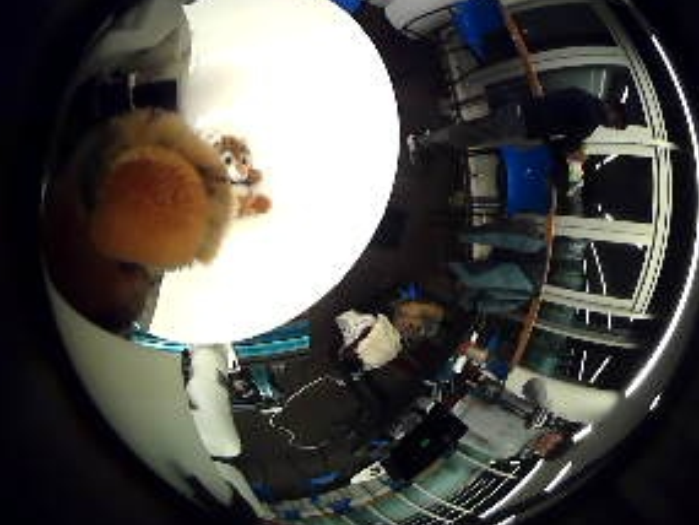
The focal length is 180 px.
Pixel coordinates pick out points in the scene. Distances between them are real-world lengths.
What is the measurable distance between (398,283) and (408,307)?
478 mm

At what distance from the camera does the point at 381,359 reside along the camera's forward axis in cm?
130.0

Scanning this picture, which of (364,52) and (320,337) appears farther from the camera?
(320,337)

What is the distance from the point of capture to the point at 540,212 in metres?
0.852

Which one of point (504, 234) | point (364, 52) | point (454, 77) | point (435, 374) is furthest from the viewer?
point (454, 77)

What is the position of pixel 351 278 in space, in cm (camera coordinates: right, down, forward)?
(1.7, 11.9, 136.1)

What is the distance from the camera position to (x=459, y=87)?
1320 millimetres

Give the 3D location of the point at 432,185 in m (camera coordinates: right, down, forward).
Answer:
(0.808, -0.729, 1.529)

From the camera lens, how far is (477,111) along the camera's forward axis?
1.382 metres

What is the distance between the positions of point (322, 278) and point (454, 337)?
0.854m

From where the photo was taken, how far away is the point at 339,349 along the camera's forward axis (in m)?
1.361

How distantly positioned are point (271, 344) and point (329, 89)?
2.369ft

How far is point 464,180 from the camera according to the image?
5.483 feet

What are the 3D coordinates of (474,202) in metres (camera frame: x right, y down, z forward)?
(1.484, -0.658, 1.758)

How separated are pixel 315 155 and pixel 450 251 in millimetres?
1985

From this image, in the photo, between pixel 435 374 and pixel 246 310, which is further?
pixel 435 374

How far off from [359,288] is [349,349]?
452 millimetres

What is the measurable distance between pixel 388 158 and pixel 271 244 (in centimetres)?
39.2

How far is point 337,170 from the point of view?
0.407 meters

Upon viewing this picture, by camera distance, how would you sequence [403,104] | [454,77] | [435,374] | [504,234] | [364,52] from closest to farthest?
[364,52], [435,374], [504,234], [403,104], [454,77]

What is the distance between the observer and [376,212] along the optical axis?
492 millimetres

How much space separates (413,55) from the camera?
99.6 centimetres
